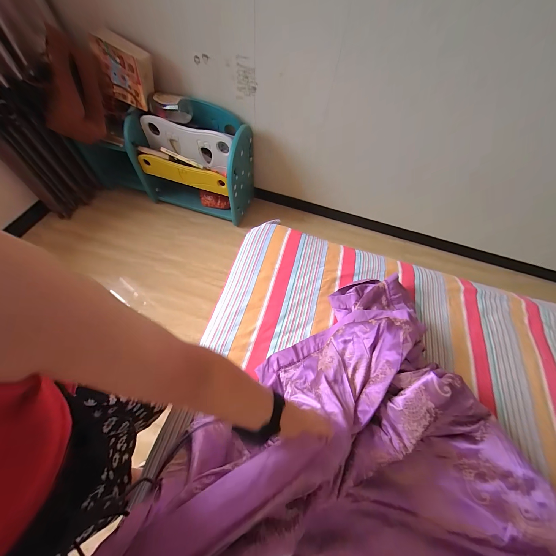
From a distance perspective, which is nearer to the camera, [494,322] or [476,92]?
[494,322]

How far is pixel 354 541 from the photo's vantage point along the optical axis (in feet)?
1.985

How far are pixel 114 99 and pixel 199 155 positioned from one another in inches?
19.17

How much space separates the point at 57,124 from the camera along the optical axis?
4.295 feet

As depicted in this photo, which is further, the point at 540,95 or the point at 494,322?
the point at 540,95

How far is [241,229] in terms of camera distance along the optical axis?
168.7 centimetres

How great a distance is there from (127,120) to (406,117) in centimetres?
148.1

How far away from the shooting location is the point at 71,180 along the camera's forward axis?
1.651 meters

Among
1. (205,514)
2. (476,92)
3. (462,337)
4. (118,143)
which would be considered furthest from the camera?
(118,143)

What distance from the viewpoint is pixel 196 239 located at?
166.4 centimetres

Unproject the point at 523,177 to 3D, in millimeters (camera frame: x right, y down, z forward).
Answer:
(1426, -581, 1358)

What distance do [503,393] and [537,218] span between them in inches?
52.27

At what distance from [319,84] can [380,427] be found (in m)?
1.330

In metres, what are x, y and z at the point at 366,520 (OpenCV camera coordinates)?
(0.240, 0.660, 0.635)

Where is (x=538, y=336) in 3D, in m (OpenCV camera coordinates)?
(1.119, 0.252, 1.005)

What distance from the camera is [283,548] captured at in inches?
14.98

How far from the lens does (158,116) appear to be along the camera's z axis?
1301 millimetres

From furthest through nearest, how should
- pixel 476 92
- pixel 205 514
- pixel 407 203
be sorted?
pixel 407 203 > pixel 476 92 > pixel 205 514

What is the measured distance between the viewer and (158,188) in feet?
5.398

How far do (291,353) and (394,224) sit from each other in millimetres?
1376

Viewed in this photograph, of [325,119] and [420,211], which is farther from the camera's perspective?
[420,211]

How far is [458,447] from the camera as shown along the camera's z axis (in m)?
0.676

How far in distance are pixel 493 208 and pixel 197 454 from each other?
2.031 metres
